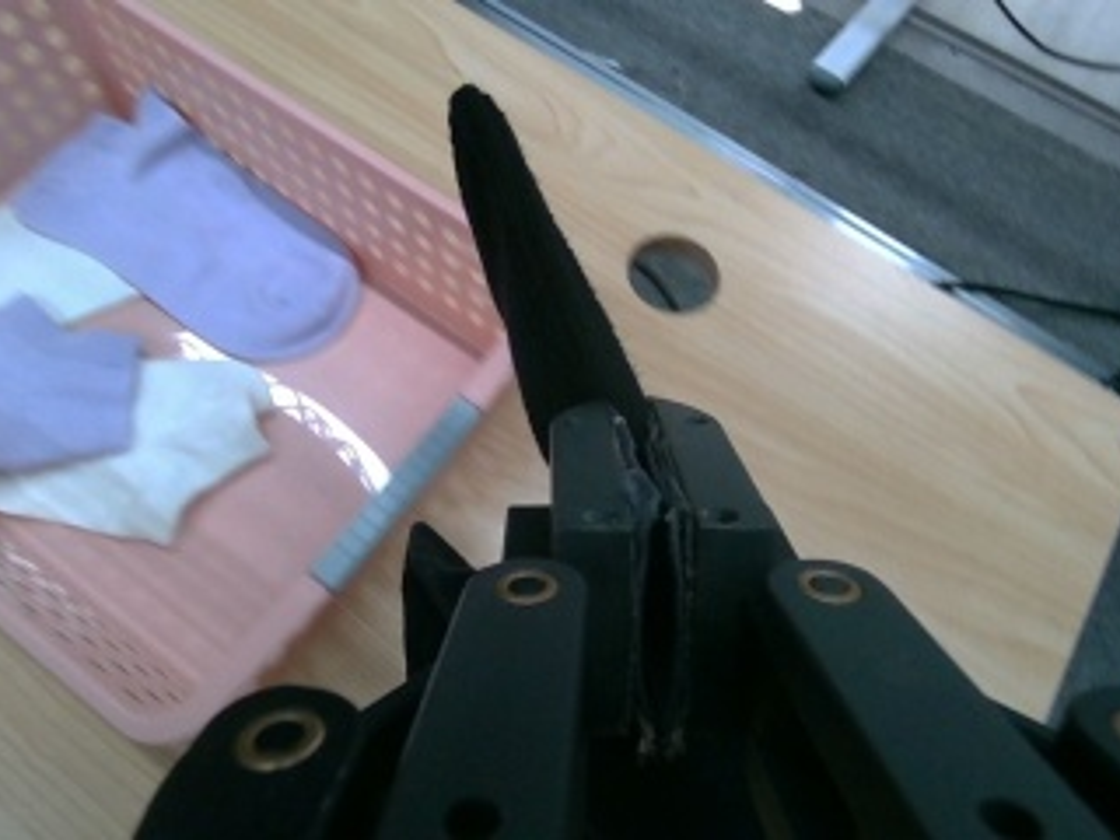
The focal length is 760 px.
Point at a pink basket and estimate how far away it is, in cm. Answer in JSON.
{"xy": [159, 624], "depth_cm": 30.8}
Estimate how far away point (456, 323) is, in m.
0.366
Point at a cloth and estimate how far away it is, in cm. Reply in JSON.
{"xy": [138, 197], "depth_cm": 37.5}
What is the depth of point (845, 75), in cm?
126.9
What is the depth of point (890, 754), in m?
0.052
